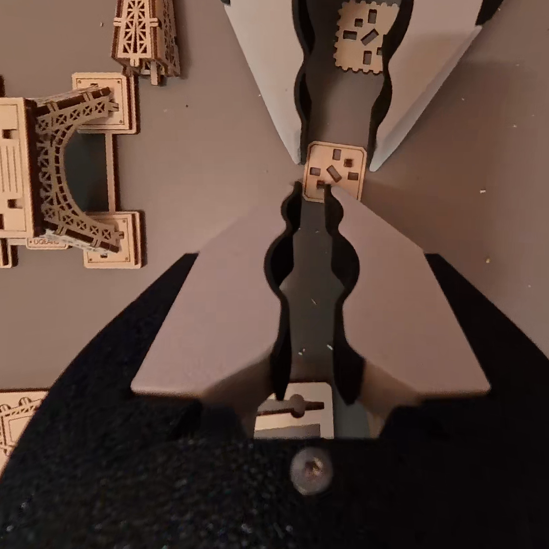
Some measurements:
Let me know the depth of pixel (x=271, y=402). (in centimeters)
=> 17.6
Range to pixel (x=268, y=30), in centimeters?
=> 9.8
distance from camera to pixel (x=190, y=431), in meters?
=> 0.067
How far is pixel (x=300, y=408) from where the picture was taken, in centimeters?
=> 17.6
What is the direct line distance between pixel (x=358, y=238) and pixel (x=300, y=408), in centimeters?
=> 10.5
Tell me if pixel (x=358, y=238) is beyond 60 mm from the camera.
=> Yes
